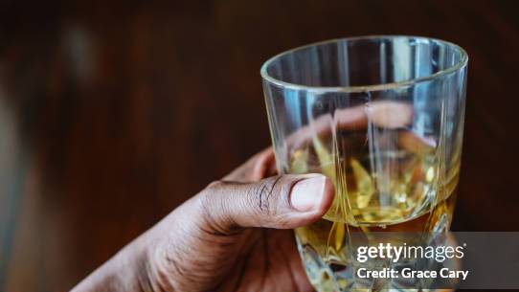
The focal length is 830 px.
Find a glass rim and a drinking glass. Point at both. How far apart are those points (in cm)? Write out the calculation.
Glass rim: at (370, 86), depth ≈ 29.5 cm
Drinking glass: at (370, 147), depth ≈ 34.5 cm
Gap across the image ≈ 1.9 cm
Depth gap = 34.5 - 29.5 = 5.0 cm
Straight-line distance = √(gap across the image² + depth gap²) = √(1.9² + 5.0²) = 5.3 cm
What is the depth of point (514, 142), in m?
0.447
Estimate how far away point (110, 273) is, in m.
0.361
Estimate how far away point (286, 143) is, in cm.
34.4
